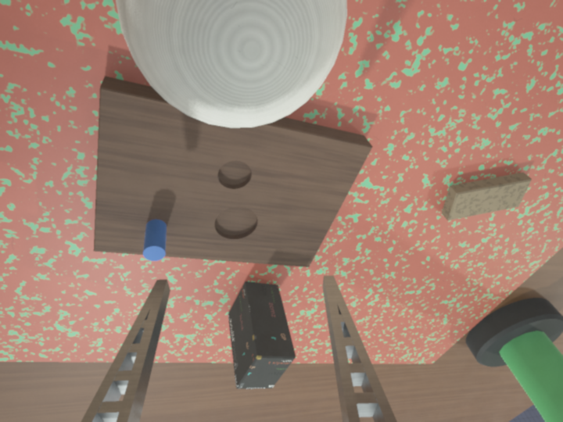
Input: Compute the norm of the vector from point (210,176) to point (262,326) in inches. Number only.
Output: 4.0
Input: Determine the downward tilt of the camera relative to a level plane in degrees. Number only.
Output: 48
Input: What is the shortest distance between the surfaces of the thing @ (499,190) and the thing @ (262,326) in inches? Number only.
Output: 4.7
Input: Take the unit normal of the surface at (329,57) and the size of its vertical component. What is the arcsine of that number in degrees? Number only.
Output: 41
